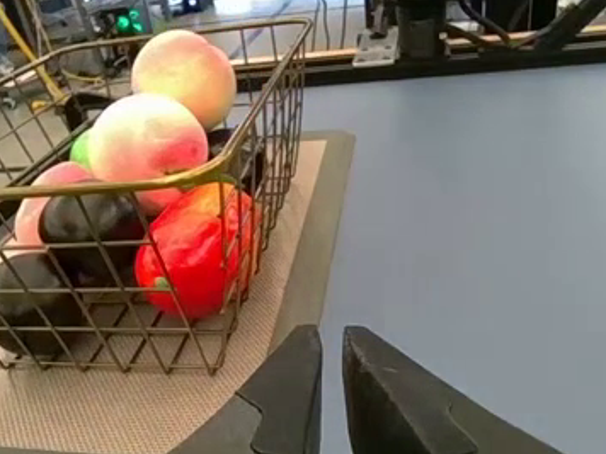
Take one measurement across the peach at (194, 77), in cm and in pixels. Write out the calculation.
Physical size ≈ 7.4 cm
Opposite edges: (142, 50), (234, 98)
Size in pixels = √((234 - 142)² + (98 - 50)²) = 104 px
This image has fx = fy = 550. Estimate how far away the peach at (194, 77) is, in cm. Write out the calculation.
Distance = focal length · physical size / size in pixels = 550 · 7.4 / 104 = 39.1 cm
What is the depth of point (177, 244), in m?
0.307
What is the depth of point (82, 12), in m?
4.246
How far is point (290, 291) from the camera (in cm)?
35.4
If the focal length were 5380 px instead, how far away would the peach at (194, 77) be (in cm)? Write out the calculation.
Distance = focal length · physical size / size in pixels = 5380 · 7.4 / 104 = 382.8 cm
